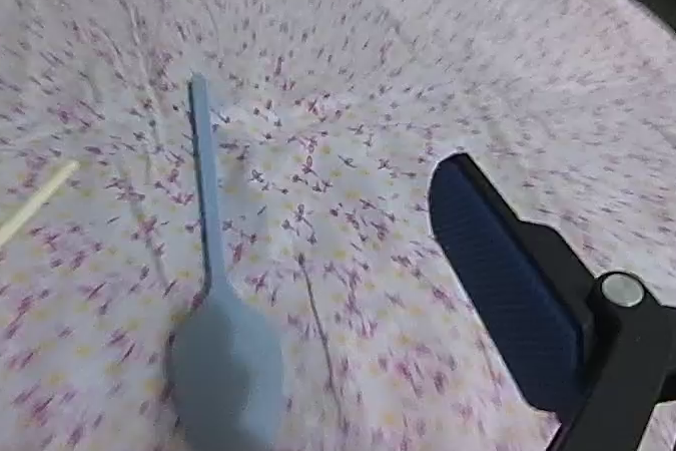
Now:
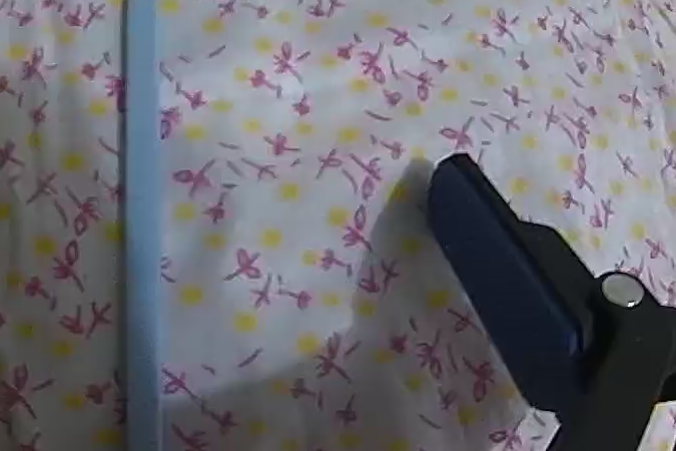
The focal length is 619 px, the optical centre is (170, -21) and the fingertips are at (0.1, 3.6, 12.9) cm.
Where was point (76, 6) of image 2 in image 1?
[165, 83]
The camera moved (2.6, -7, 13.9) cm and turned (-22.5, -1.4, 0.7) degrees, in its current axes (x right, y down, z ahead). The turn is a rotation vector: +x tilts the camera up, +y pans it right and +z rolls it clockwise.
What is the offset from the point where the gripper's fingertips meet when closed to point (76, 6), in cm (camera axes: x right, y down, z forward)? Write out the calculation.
In image 1: (165, 83)
Lens distortion: small
Corrected for the turn = (165, 83) rotated by (22.5, 1.4, -0.7) degrees = (180, -164)
Disparity in y = -164 - 6 = -170 px
Pixels from centre = -164 - (-21) = -143 px
Depth = (focal length * move down - pixels from centre * move ahead) / disparity = (619 * (-7) - (-143) * 13.9) / (-170) = (-4333 - (-1987.7)) / (-170) = -2345.3 / (-170) = 13.8 cm
Right of the camera = (x - centre x) * depth / focal length = (76 - 170) * 13.8 / 619 = -2.1 cm
Down from the camera = (y - centre y) * depth / focal length = (6 - (-21)) * 13.8 / 619 = 0.6 cm
From the fingertips = (right, down, depth) - fingertips = (-2.1, 0.6, 13.8) - (0.1, 3.6, 12.9) = (-2.2, -3.0, 0.9) cm
Between the fingers? no
